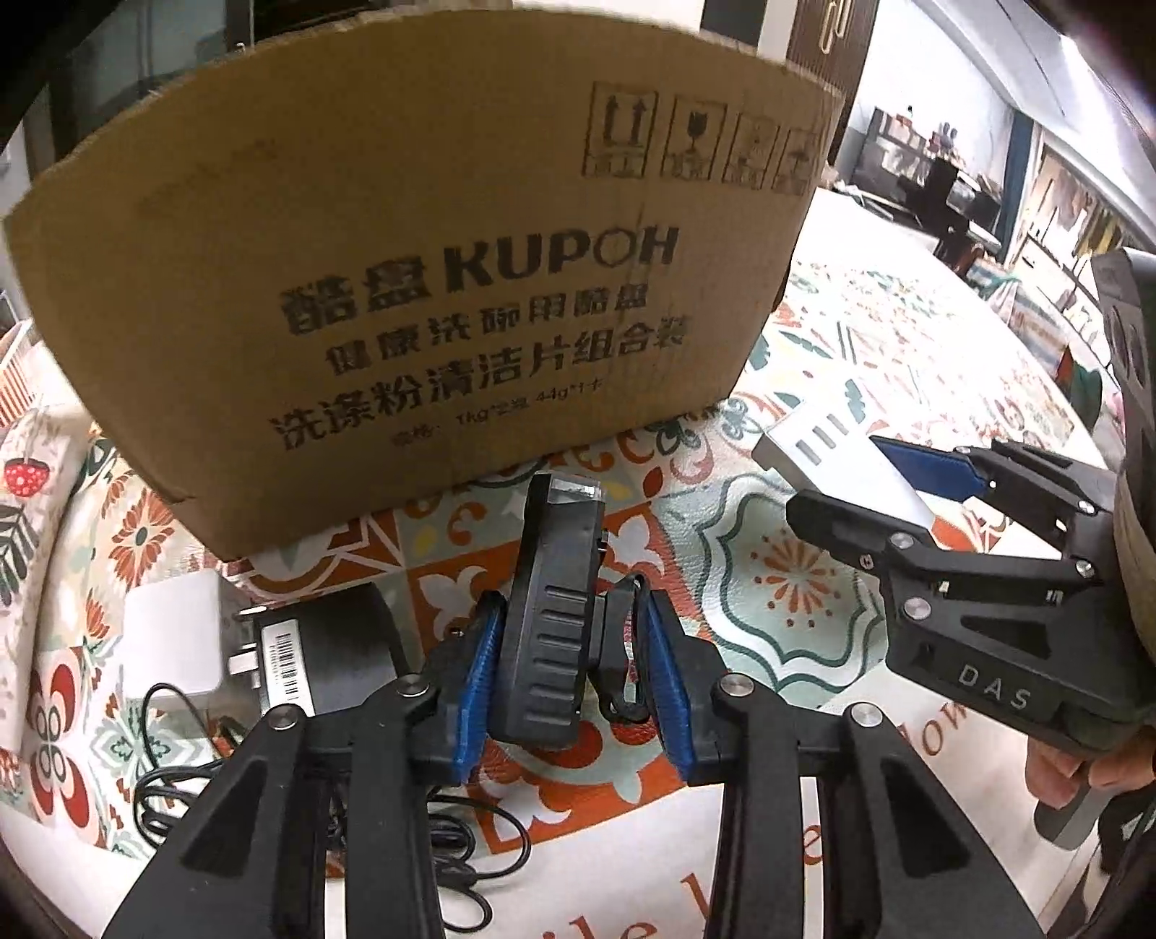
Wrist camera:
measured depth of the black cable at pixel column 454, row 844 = 94 millimetres
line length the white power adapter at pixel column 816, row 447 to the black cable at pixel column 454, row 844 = 177 millimetres
